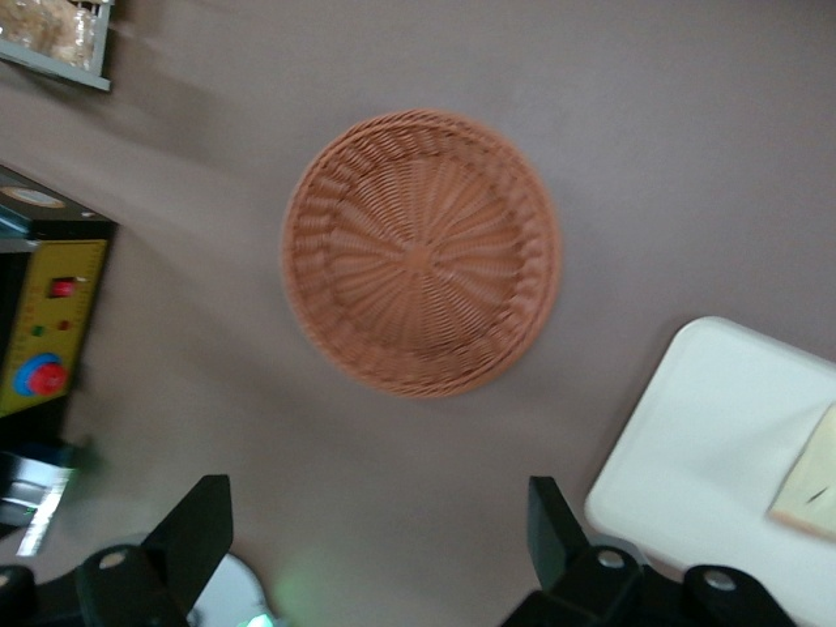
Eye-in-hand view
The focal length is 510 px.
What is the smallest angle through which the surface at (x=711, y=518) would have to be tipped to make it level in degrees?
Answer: approx. 1 deg
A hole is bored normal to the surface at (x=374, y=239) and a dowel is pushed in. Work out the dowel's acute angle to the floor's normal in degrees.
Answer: approx. 1 deg
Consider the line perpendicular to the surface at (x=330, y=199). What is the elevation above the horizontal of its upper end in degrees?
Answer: approx. 38 deg
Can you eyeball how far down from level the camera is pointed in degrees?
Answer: approx. 75 deg
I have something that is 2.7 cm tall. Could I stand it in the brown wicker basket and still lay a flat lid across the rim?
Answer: yes
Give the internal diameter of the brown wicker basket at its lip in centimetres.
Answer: approx. 27.4 cm
